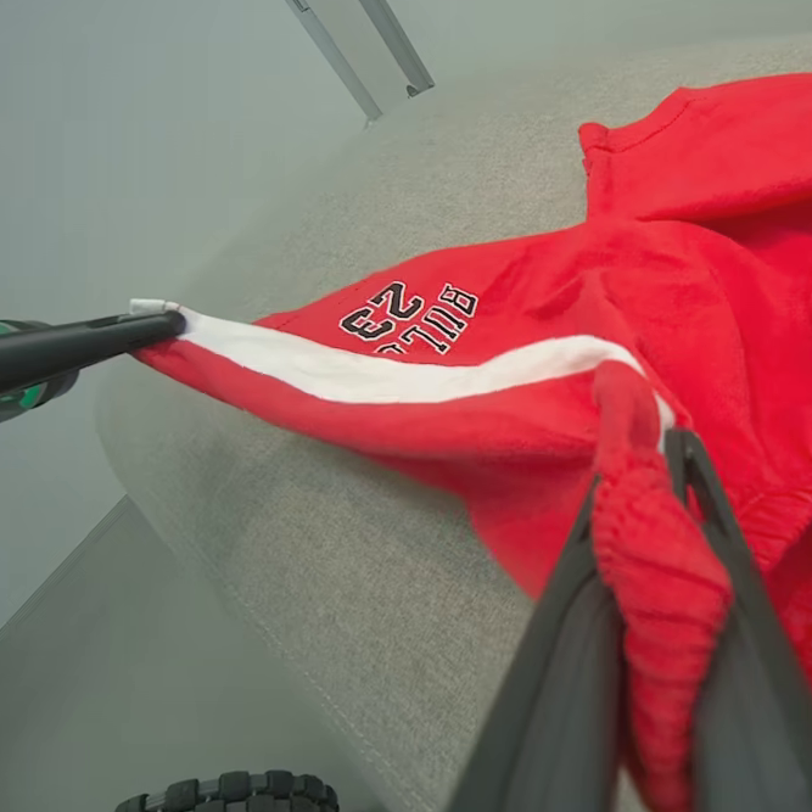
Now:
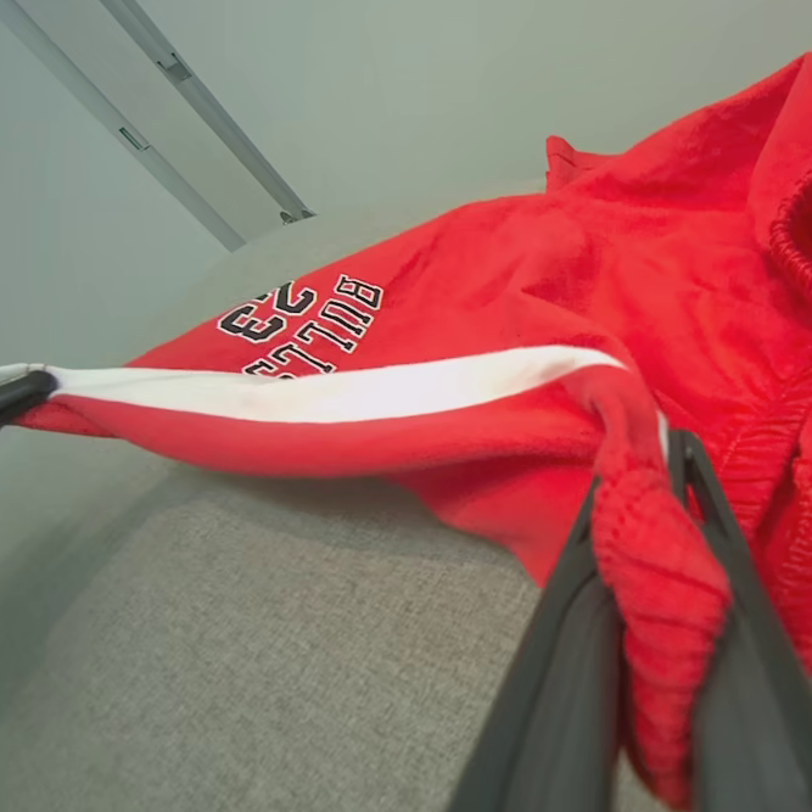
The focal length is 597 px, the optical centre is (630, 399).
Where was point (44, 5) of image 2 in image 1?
out of view
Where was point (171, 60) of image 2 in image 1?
out of view
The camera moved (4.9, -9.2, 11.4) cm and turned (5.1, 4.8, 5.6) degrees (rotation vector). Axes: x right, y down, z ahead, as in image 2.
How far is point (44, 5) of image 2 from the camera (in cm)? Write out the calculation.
Match in image 1: out of view, so can't triangulate
Estimated depth ≈ 64.7 cm
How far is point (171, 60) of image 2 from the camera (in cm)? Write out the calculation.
Match in image 1: out of view, so can't triangulate
Estimated depth ≈ 74.2 cm
